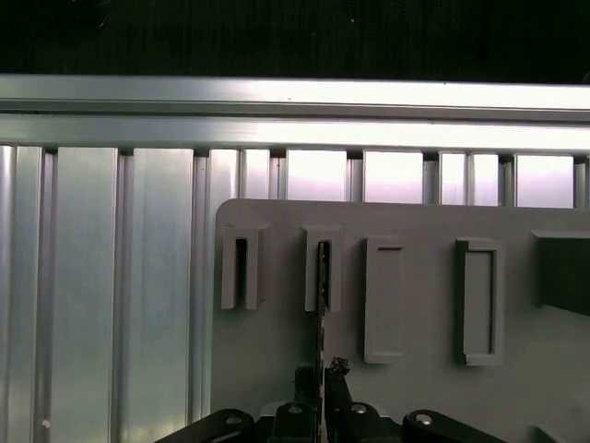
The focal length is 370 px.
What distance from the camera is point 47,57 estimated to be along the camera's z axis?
0.997 m

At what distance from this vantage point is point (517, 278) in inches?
7.12

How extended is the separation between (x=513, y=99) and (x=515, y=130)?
0.016 metres

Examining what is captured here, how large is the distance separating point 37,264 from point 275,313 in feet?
0.410

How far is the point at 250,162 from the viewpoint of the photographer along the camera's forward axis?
187mm

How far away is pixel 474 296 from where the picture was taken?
17.1 centimetres

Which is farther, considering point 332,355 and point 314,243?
point 332,355

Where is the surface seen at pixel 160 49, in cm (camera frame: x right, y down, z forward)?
(-36.4, -48.5, 99.4)

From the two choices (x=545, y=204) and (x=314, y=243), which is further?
(x=545, y=204)

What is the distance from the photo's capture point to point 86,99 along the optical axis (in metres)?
0.186

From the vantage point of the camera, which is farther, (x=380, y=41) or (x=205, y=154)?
(x=380, y=41)

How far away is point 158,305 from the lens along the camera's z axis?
18.6cm

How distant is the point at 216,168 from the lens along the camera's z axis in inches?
7.37

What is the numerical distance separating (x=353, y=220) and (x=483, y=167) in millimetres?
75

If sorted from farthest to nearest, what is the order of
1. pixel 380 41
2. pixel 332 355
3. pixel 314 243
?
pixel 380 41, pixel 332 355, pixel 314 243

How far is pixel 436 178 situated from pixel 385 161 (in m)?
0.029

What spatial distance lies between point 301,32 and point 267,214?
97.5 centimetres

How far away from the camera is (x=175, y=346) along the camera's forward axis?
18.5 centimetres

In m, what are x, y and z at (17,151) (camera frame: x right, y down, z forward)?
(-0.143, -0.039, 0.187)

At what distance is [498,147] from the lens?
0.189 metres

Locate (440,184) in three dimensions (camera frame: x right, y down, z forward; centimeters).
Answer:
(7.6, -2.2, 18.8)

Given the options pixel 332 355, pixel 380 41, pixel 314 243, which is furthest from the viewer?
pixel 380 41

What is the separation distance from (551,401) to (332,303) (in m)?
0.127
